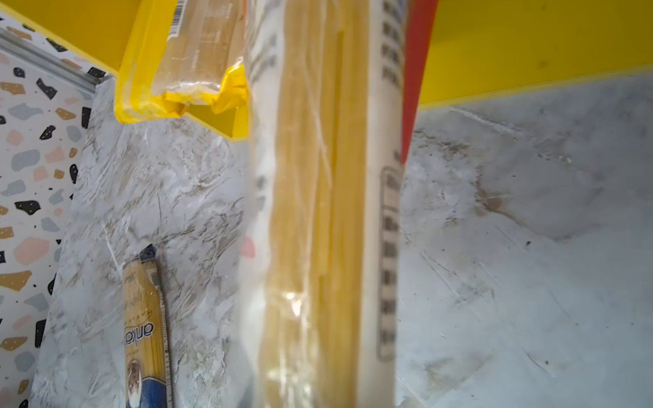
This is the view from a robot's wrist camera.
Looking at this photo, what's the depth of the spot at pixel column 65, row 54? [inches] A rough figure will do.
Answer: 26 inches.
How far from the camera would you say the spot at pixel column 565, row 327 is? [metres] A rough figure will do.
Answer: 0.23 metres.
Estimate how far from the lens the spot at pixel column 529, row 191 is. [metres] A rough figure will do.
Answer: 0.26 metres.
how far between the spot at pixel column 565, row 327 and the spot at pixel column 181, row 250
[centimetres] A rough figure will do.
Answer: 46 centimetres.
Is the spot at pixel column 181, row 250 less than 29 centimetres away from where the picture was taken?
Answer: Nope.
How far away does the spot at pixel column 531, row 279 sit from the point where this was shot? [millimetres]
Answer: 243 millimetres.
